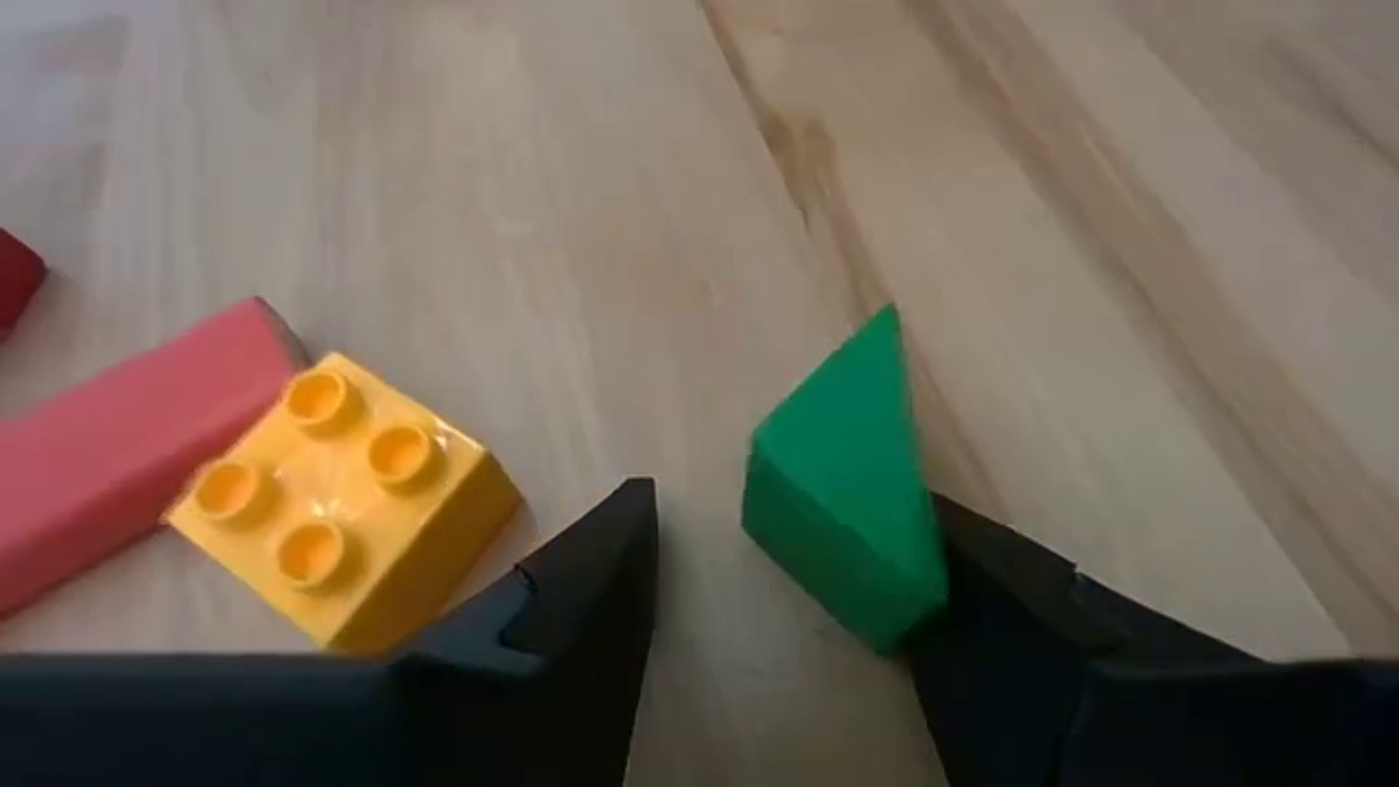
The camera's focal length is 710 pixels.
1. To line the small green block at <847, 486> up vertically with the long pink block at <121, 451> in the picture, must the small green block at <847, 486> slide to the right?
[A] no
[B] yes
A
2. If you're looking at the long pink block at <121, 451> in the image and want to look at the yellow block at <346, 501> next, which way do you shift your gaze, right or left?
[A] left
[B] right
B
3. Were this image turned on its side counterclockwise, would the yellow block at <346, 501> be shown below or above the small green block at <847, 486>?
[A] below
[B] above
A
